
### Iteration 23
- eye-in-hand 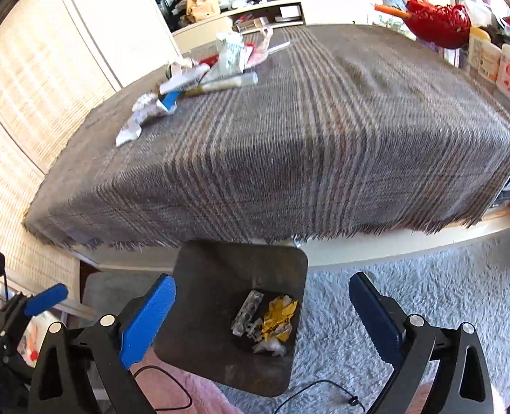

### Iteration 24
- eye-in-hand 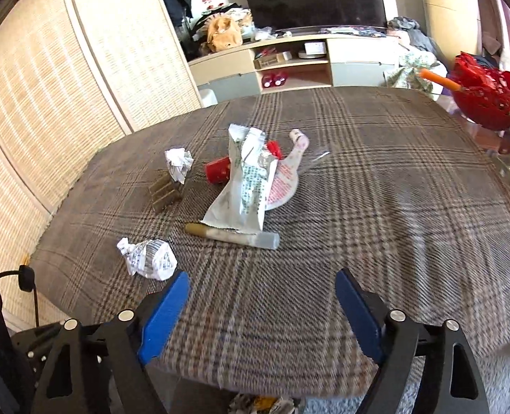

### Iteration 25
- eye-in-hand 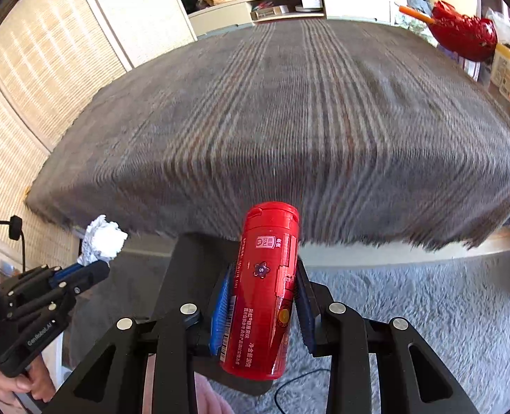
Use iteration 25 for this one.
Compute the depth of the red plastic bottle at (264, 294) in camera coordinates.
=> The red plastic bottle at (264, 294) sits about 9.1 centimeters away.
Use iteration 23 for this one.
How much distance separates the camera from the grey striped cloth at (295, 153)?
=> Estimated at 15.7 centimeters.
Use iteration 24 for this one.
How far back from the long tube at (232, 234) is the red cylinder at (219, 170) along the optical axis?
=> The red cylinder at (219, 170) is farther by 5.2 centimeters.
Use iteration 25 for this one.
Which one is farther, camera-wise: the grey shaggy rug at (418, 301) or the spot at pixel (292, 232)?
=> I'd go with the grey shaggy rug at (418, 301).
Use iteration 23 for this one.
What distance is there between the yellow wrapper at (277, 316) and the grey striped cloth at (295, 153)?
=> Just about 34.7 centimeters.
